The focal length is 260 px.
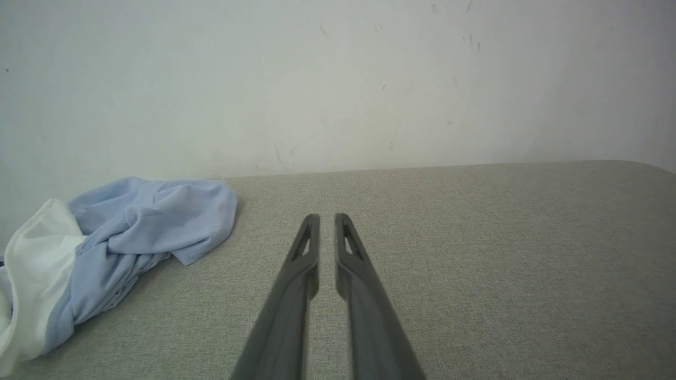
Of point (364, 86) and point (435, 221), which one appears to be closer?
point (435, 221)

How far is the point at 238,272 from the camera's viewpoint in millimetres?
281

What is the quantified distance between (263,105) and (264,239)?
0.334 m

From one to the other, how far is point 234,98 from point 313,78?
0.171 m

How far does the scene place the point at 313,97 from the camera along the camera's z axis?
0.544 meters

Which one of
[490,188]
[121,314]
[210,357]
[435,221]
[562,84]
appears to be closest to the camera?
[210,357]

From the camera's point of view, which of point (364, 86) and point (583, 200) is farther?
point (364, 86)

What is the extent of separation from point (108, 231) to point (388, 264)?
29.0 centimetres

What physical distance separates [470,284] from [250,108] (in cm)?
50.3

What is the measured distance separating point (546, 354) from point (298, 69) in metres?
0.538

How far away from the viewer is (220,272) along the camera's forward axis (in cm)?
28.1

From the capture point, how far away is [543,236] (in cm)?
30.7

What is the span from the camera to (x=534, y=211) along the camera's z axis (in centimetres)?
35.0

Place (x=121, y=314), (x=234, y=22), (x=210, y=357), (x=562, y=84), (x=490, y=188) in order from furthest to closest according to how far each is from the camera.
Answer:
(x=562, y=84) → (x=234, y=22) → (x=490, y=188) → (x=121, y=314) → (x=210, y=357)

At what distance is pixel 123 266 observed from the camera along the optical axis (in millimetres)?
252

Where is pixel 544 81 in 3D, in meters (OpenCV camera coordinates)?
(0.443, -0.219, 0.539)

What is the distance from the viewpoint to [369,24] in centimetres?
47.5

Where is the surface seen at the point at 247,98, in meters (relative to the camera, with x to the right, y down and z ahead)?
(-0.184, -0.176, 0.541)

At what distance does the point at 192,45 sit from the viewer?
48.2cm

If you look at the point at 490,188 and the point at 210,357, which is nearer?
the point at 210,357

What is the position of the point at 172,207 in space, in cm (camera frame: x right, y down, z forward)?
(-19.0, 2.7, 30.1)

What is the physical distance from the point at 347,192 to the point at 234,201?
0.166 m

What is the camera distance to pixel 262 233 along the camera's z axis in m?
0.330
